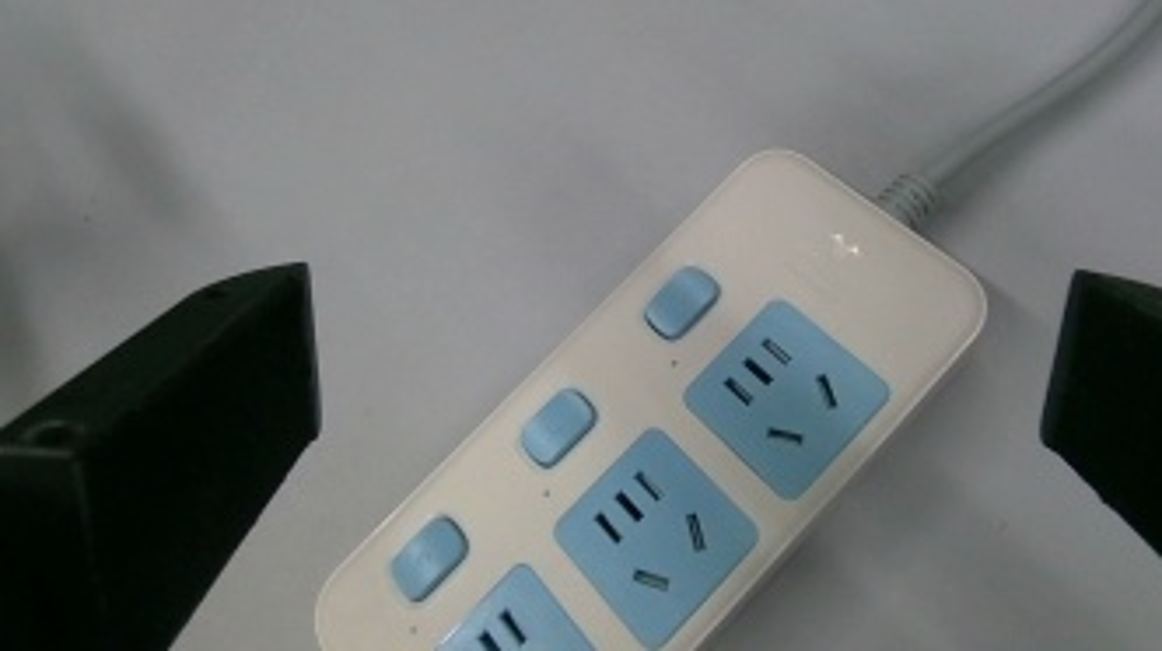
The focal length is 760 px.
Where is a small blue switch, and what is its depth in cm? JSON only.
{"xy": [687, 295], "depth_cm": 18.7}
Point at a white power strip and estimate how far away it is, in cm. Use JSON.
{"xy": [614, 509], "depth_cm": 17.1}
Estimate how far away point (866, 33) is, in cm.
24.1
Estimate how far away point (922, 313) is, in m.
0.173
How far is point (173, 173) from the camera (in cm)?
29.4
